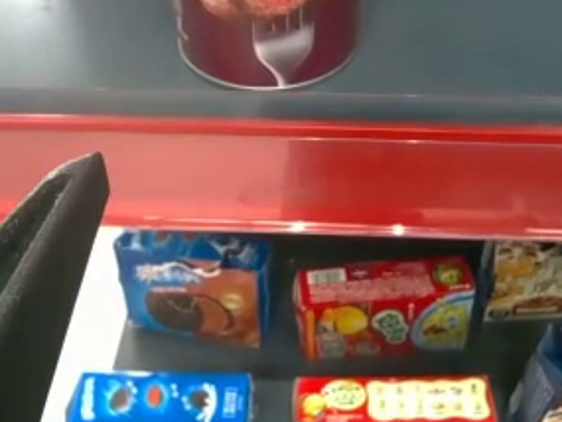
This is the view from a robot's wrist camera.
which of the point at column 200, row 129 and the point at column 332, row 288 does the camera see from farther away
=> The point at column 332, row 288 is farther.
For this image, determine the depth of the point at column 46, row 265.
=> It's about 3.9 in away.
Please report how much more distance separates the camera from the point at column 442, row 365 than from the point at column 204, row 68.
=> Just about 12.5 in.
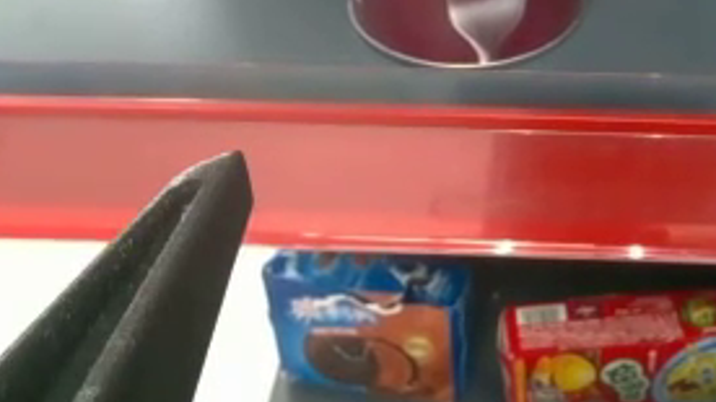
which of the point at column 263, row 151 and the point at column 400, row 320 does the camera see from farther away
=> The point at column 400, row 320 is farther.
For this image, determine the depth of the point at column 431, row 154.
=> It's about 8.4 in away.
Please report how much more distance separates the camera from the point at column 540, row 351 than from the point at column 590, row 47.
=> Just about 11.1 in.
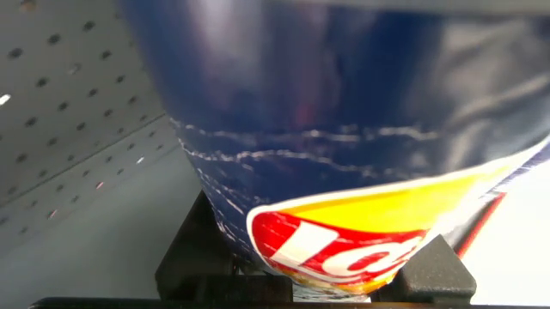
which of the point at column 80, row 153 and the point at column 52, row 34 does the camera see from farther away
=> The point at column 80, row 153 is farther.
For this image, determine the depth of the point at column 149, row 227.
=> It's about 10.8 in away.
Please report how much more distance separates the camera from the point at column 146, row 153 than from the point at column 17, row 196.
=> Just about 2.8 in.
